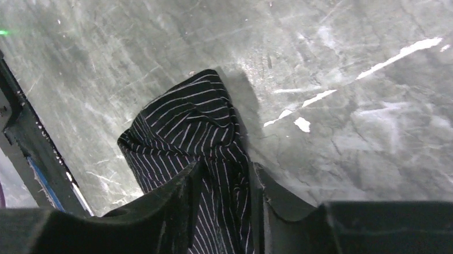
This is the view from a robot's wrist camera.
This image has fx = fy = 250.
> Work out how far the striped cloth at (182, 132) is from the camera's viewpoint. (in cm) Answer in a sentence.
Measured from the camera, the striped cloth at (182, 132) is 14.9 centimetres away.
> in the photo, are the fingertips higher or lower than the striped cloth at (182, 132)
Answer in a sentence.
In the photo, the fingertips appear lower than the striped cloth at (182, 132).
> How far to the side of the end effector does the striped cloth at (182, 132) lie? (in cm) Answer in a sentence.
Laterally, the striped cloth at (182, 132) lies away from the gripper tips by 2.6 centimetres to the left.
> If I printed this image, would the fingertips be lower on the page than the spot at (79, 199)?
No.
